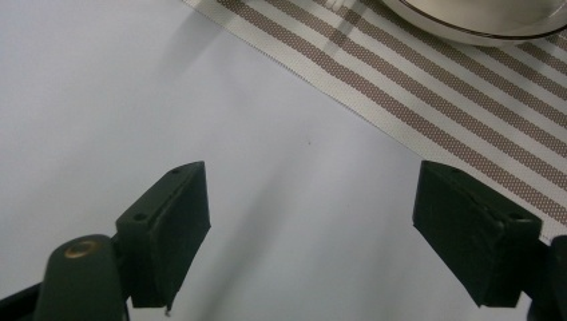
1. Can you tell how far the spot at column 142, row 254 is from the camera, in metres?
0.066 metres.
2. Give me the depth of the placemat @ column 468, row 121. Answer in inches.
7.6 inches.
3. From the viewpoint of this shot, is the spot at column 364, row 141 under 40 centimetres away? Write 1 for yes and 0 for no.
1
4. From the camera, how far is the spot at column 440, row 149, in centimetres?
18.4 centimetres.
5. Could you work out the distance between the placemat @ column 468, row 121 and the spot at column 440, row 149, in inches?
1.3 inches.
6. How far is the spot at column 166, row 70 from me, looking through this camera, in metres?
0.180 metres.
